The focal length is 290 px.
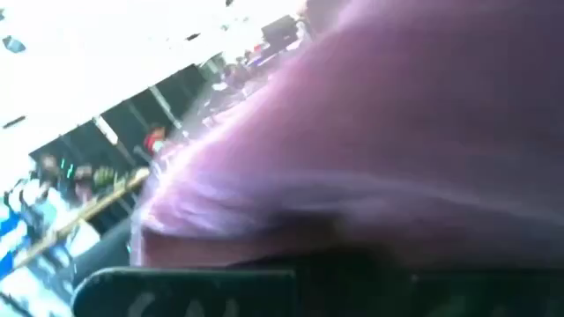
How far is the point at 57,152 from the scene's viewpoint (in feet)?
8.97

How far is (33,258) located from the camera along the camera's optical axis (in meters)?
2.48

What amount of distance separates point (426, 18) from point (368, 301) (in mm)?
52

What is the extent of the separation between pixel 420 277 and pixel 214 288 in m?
0.03

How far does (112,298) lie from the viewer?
35 mm

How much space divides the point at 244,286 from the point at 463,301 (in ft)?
0.09

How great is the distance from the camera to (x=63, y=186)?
107.35 inches

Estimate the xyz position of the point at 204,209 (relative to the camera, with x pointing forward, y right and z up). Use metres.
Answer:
(0.062, -0.017, -0.010)

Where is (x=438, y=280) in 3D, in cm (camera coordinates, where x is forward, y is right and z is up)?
(3.5, 1.9, -1.5)

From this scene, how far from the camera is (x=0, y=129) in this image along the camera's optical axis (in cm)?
265.4

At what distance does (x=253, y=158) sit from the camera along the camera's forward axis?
5.7 cm

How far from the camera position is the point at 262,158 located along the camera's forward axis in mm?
57

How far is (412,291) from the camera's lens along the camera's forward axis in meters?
0.04

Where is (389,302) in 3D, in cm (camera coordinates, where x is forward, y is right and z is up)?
(4.5, 1.7, -2.2)

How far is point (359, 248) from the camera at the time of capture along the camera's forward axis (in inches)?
2.20

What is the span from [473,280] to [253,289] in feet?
0.09
